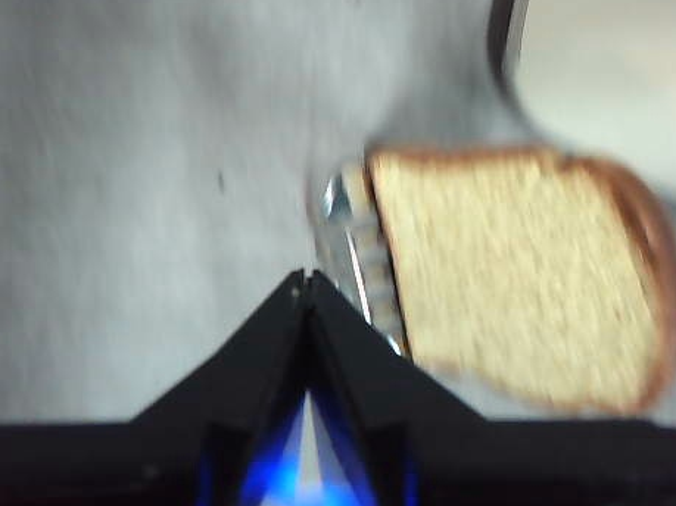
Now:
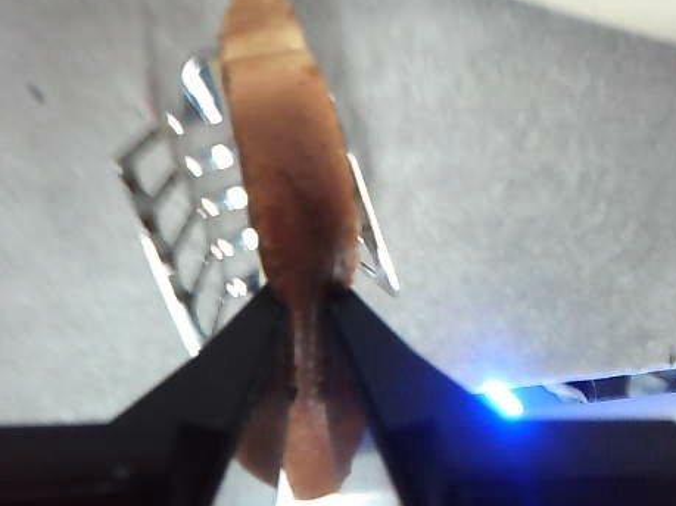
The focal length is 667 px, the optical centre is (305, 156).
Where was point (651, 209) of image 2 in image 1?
hidden
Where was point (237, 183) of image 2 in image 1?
[361, 274]
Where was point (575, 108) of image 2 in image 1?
hidden
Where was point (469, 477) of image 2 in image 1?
on the gripper
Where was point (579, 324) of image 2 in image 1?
hidden
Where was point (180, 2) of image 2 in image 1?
[337, 123]
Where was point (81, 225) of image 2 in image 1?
[237, 301]
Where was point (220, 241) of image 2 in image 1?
hidden
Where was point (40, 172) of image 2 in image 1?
[212, 250]
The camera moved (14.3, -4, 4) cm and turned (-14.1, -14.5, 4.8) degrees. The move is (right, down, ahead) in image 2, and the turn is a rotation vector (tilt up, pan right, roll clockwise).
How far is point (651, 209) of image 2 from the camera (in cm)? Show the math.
In image 1: hidden, so can't triangulate
Depth ~ 31.9 cm
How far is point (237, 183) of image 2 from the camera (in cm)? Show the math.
In image 1: (361, 274)
Lens distortion: small
With the camera's turn undone = (361, 274) rotated by (14.1, 14.5, -4.8) degrees = (541, 97)
Parallax in x = 541 - 237 = 304 px
Pixels from centre = 541 - 305 = 236 px
Depth = (focal length * move right - pixels from centre * move ahead) / parallax = (667 * 14.3 - 236 * 4) / 304 = (9538.1 - 944) / 304 = 8594.1 / 304 = 28.3 cm
